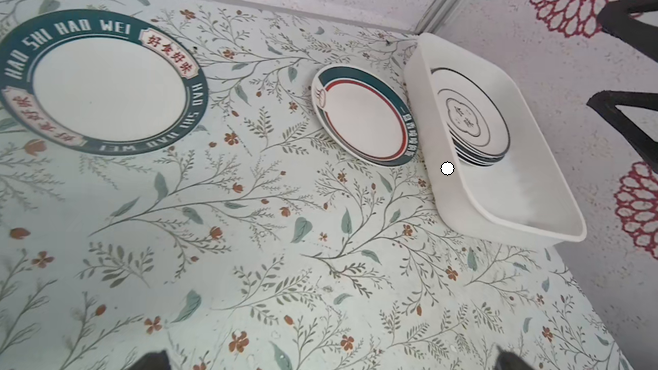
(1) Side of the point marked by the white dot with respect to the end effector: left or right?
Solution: Right
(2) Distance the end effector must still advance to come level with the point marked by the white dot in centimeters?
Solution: About 35.8 centimetres
